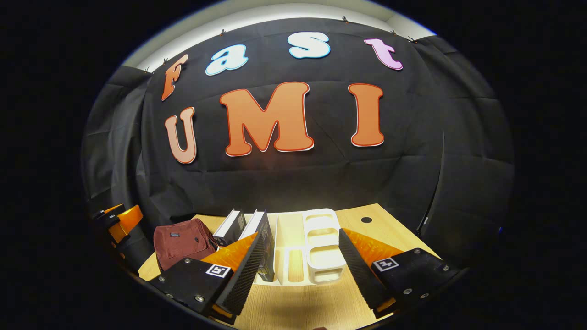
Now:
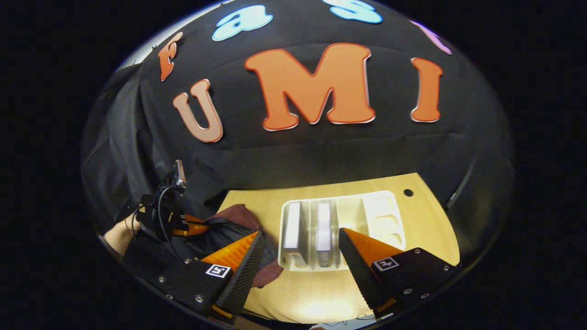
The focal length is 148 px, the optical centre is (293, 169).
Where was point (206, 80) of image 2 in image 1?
[192, 108]
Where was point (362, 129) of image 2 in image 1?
[306, 157]
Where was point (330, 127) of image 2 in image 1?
[277, 154]
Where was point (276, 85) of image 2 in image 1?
[238, 119]
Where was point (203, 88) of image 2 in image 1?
[189, 114]
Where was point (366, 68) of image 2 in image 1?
[305, 102]
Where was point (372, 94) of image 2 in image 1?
[311, 124]
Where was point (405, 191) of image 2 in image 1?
[363, 219]
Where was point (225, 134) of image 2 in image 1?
[197, 157]
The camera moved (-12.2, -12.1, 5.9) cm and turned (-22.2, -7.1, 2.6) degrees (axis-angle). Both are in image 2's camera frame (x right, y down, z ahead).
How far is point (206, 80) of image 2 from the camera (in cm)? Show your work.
Match in image 1: (192, 108)
Lens distortion: too large to triangulate
Depth ~ 34.4 cm
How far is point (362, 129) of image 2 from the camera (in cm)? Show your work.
Match in image 1: (306, 157)
Lens distortion: too large to triangulate
Depth ~ 44.2 cm
